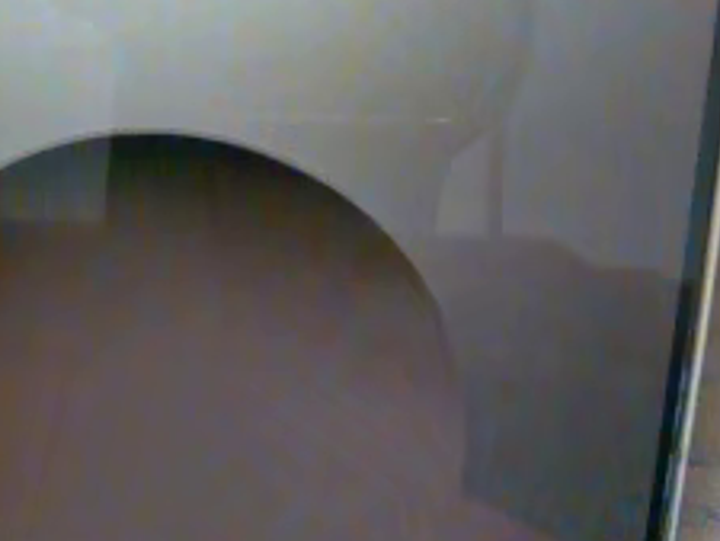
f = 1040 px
Q: How far back from the lens is pixel column 196, row 408?
A: roughly 0.08 m
Q: Tell me the distance from the viewpoint to pixel column 164, row 68.
A: roughly 0.07 m
Q: distance camera pixel column 286, row 232
A: roughly 0.07 m
Q: how far pixel column 286, row 328 from pixel column 456, row 36
A: roughly 0.02 m
Q: Please give distance of pixel column 315, row 424 from pixel column 164, row 68.
A: roughly 0.03 m
Q: How far is pixel column 456, row 36 from where the picture was taken?
A: roughly 0.07 m
Q: Tell me the distance from the viewpoint to pixel column 52, row 14.
A: roughly 0.07 m
